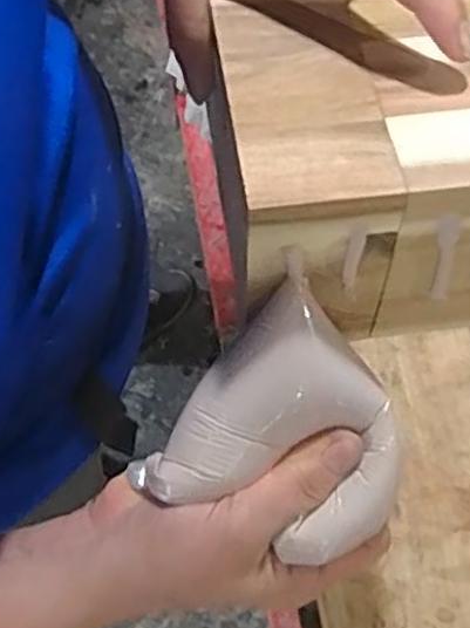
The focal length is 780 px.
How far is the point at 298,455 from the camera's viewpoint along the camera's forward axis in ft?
0.954

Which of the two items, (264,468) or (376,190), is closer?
(376,190)

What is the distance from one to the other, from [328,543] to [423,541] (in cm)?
18.8

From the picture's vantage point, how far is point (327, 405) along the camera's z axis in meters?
0.287

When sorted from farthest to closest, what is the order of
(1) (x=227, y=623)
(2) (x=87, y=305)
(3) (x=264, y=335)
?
(1) (x=227, y=623) → (2) (x=87, y=305) → (3) (x=264, y=335)

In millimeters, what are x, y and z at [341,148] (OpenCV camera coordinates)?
(35, -55, 260)

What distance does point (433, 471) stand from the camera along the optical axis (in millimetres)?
474

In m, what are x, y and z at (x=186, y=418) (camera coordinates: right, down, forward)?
(-0.018, 0.039, 0.290)

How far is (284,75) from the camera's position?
279mm

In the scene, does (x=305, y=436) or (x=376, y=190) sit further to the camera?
(x=305, y=436)

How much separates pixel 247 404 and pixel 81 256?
4.59 inches

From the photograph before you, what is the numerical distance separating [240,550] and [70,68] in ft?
0.692

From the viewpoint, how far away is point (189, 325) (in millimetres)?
1373

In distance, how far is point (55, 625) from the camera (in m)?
0.296

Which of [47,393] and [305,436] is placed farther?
[47,393]

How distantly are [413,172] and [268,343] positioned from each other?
77 mm

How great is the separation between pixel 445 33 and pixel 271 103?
2.45 inches

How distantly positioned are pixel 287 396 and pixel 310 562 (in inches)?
2.66

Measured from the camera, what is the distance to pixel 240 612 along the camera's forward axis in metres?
1.214

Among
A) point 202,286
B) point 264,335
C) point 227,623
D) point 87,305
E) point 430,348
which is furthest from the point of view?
point 202,286

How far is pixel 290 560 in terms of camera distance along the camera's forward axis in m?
0.296

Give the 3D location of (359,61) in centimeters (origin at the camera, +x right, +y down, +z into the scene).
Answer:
(4.5, -9.1, 28.5)

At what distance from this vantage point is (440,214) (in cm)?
26.1
